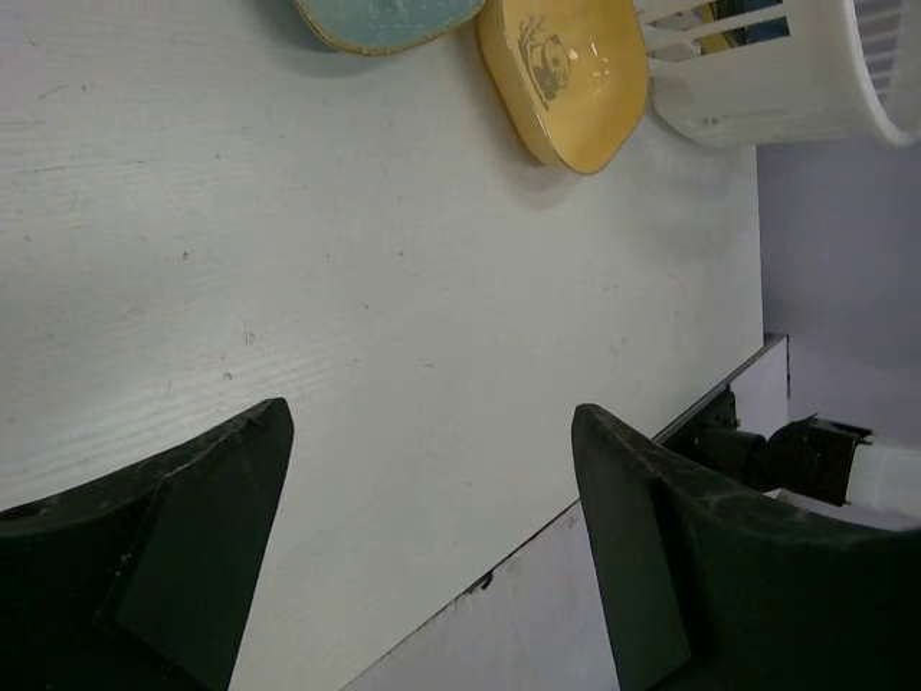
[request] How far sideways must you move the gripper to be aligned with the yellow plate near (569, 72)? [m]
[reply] Taken left-right from the claw, the yellow plate near (569, 72) is located 0.088 m right.
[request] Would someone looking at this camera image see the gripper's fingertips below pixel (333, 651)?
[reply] No.
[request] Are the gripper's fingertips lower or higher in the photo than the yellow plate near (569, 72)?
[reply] In the photo, the gripper's fingertips appear lower than the yellow plate near (569, 72).
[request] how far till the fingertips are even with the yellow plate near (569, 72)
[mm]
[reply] The along-axis distance from the fingertips to the yellow plate near (569, 72) works out to 326 mm.
